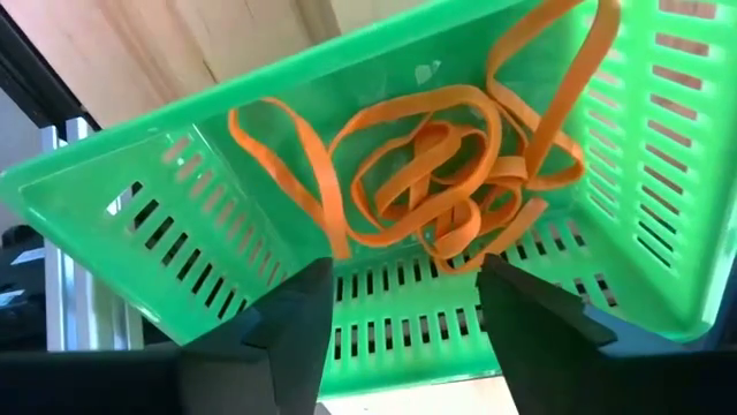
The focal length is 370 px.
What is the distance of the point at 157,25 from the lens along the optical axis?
0.365ft

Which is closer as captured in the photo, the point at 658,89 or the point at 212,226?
the point at 658,89

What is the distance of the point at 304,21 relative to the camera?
110 mm

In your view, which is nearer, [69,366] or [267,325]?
[69,366]

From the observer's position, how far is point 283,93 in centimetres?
12.0

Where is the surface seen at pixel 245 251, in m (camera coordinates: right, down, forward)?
(-0.050, 0.017, 0.144)

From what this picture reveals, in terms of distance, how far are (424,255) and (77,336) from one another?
12.5cm

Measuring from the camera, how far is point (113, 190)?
0.099 metres

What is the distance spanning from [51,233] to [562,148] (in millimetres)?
145

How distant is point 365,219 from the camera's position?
0.488 feet

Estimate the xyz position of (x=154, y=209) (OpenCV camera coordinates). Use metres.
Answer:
(-0.066, 0.001, 0.111)

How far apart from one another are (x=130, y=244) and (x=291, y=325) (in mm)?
64

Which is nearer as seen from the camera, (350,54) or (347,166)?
(350,54)

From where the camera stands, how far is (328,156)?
4.69 inches

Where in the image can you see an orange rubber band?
(471, 182)

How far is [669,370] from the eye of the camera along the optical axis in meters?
0.045

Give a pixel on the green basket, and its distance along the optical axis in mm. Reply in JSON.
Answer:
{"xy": [387, 309], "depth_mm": 150}

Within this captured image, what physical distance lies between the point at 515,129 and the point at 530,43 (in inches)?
1.03

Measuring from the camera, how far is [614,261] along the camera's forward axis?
12.7cm
